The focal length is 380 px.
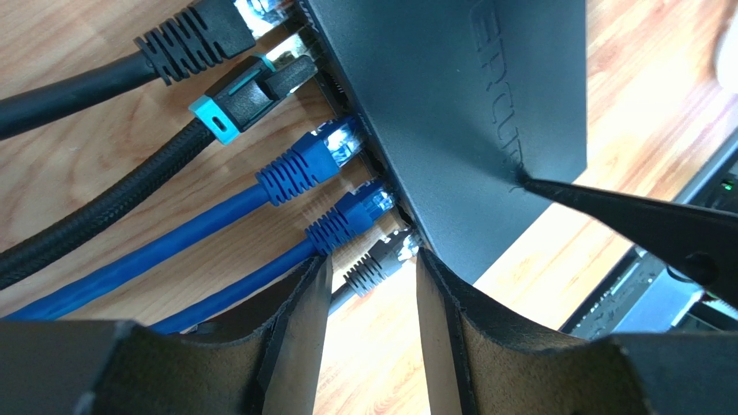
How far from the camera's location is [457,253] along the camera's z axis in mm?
161

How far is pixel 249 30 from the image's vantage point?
0.08 meters

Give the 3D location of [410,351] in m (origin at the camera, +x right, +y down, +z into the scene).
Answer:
(0.022, 0.085, 0.227)

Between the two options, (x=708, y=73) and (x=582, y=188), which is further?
(x=708, y=73)

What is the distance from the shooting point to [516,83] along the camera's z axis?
136mm

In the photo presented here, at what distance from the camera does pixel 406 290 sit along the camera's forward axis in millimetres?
196

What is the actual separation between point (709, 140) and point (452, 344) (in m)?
0.47

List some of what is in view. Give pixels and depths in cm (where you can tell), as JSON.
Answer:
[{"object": "wooden counter", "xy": [115, 229]}, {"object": "ribbed black boot", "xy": [187, 38], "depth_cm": 8.0}, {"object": "switch", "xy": [459, 104], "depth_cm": 12.4}, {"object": "blue plug", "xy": [304, 165], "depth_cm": 11.2}, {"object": "dark grey plug", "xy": [376, 268], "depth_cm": 15.0}]

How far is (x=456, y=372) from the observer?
2.84 inches

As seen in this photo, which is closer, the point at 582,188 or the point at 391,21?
the point at 391,21

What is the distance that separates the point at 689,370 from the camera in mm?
31

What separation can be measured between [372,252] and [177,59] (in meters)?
0.10

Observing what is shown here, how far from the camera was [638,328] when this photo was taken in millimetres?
594

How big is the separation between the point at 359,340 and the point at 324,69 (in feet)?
0.46

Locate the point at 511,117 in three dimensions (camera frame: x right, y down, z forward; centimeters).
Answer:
(5.2, -3.6, 14.2)

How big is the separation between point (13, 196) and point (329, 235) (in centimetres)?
8.3

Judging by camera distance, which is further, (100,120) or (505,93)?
(505,93)

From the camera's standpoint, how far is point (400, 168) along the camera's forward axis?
12.1 cm
